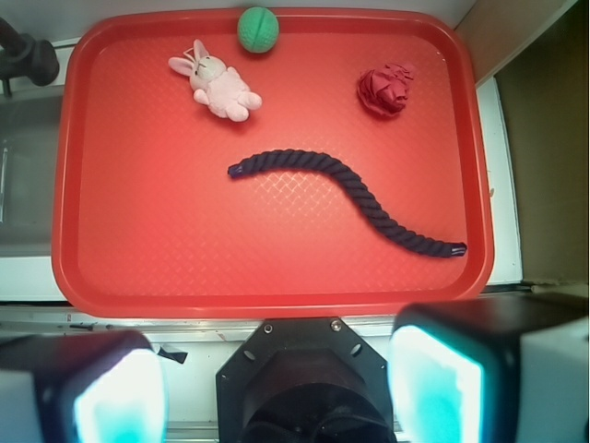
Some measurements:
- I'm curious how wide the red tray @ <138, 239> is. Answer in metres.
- 0.257 m.
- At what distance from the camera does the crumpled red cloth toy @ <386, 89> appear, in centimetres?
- 26.0 cm.
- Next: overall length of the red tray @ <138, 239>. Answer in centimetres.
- 40.7 cm.
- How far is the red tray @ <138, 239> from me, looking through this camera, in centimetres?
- 28.2 cm.
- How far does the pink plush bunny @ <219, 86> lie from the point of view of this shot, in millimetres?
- 264 mm.
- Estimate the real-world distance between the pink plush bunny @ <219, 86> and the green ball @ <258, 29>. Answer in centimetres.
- 6.8 cm.
